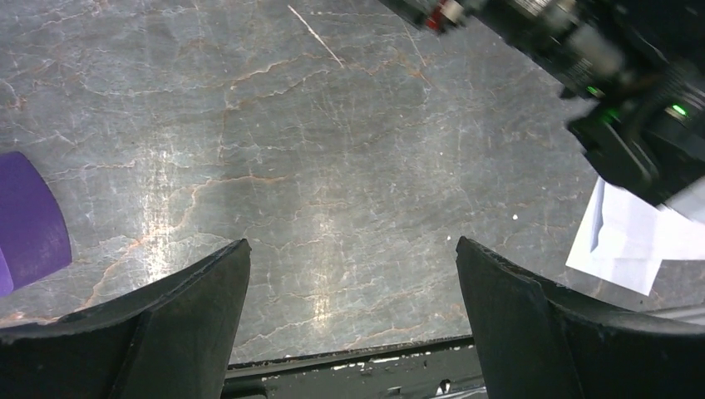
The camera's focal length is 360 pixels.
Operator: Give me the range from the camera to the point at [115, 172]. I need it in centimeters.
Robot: 28.5
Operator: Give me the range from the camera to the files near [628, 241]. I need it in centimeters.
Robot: 52.2
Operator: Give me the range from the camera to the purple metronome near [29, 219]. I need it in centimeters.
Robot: 24.2
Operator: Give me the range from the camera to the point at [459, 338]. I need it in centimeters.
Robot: 44.3
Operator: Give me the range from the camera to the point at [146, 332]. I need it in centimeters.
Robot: 7.4
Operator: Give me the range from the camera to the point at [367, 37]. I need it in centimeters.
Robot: 34.1
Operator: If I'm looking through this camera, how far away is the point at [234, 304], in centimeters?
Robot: 12.6
